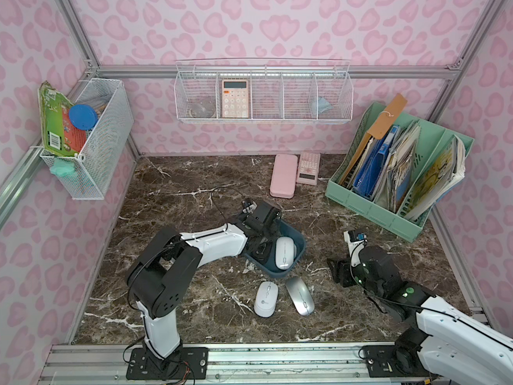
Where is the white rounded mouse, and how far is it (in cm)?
(286, 251), 92.7 cm
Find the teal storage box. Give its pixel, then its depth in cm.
(270, 266), 91.9 cm
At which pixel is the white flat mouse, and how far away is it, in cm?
(265, 302), 82.4 cm
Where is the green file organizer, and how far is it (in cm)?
(390, 173), 87.5 cm
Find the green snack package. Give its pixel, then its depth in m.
(60, 137), 0.708 m
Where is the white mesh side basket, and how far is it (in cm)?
(109, 98), 84.5 cm
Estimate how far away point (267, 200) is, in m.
1.082
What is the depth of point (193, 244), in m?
0.541
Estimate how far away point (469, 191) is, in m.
0.969
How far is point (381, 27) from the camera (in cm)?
88.7
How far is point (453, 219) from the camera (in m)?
1.037
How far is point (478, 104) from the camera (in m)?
0.920
